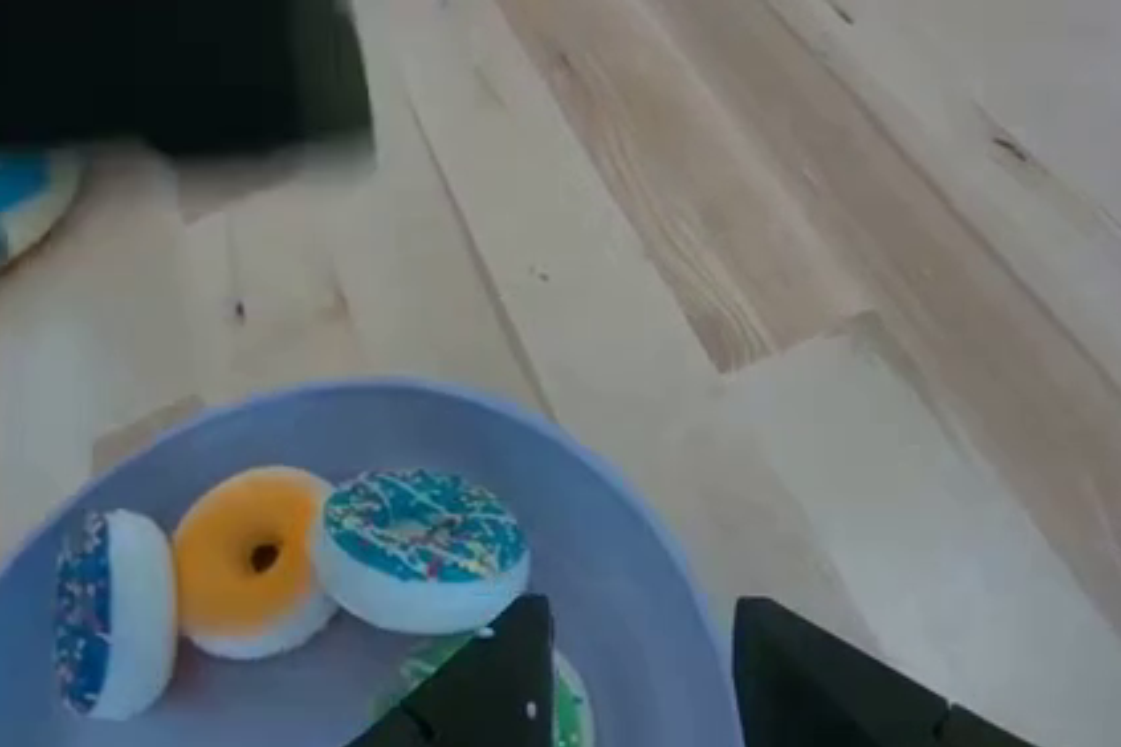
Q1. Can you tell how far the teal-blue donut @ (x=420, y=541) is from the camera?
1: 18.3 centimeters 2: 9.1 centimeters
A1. 1: 18.3 centimeters

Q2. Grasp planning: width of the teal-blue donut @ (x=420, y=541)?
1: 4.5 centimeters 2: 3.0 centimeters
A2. 1: 4.5 centimeters

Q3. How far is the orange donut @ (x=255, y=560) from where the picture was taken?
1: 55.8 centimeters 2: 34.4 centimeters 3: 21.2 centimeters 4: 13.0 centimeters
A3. 3: 21.2 centimeters

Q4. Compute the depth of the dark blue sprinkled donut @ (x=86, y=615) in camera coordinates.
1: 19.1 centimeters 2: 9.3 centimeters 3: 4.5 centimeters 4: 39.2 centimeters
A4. 1: 19.1 centimeters

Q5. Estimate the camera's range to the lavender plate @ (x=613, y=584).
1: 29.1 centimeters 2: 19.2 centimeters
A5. 2: 19.2 centimeters

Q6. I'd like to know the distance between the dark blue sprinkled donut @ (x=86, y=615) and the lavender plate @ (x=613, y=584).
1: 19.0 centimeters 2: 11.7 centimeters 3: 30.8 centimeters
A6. 2: 11.7 centimeters

